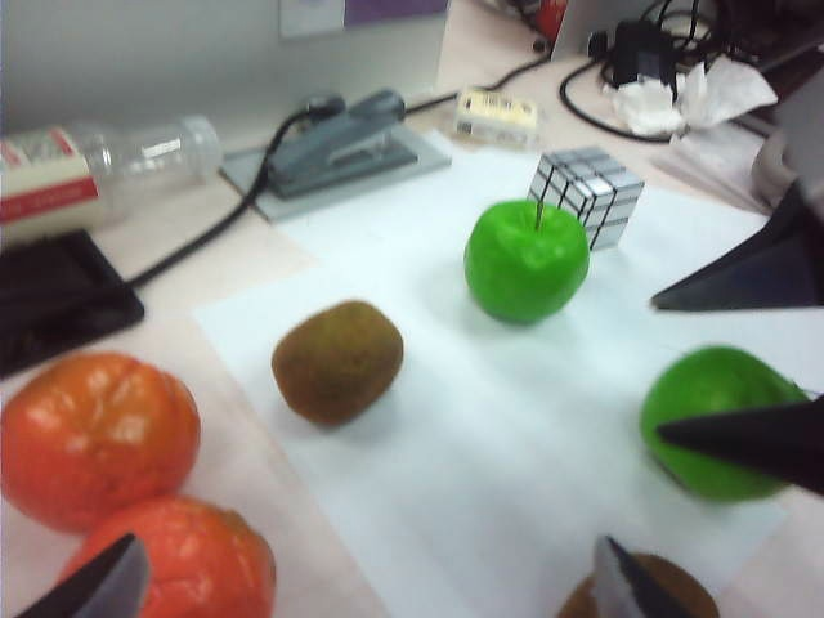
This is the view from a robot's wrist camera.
teleop check: sideways distance from claw to the white sheet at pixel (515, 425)?
Options: 0.06 m to the left | 0.06 m to the right
0.06 m to the right
does the plastic bottle fall within 0.5 m of gripper tips
Options: Yes | No
Yes
Lateral offset, tool tip to the kiwi?
Options: 0.04 m to the left | 0.04 m to the right
0.04 m to the left
hmm, the orange ball... left of my hand or right?
Options: left | right
left
Which direction and how far sideways to align the fingertips with the apple?
Options: 0.07 m to the left | 0.07 m to the right
0.07 m to the right
